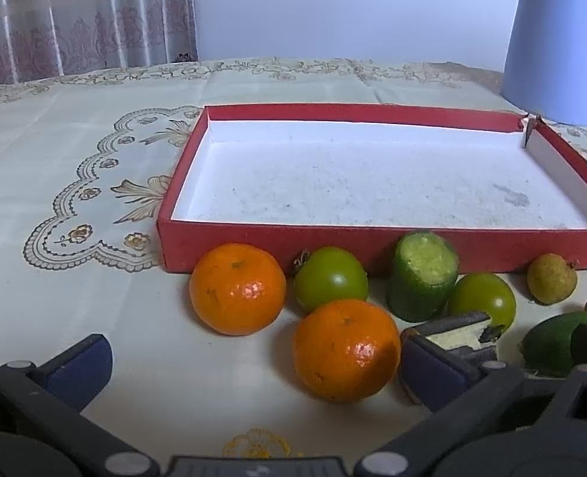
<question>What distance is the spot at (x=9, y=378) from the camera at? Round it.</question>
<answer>Approx. 0.08 meters.</answer>
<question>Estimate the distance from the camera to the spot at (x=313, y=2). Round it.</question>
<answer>Approx. 1.11 meters.</answer>
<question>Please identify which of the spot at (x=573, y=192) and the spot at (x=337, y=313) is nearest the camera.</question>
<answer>The spot at (x=337, y=313).</answer>
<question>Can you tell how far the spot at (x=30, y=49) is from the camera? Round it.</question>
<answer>Approx. 0.81 meters.</answer>
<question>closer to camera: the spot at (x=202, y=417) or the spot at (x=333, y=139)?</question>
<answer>The spot at (x=202, y=417).</answer>
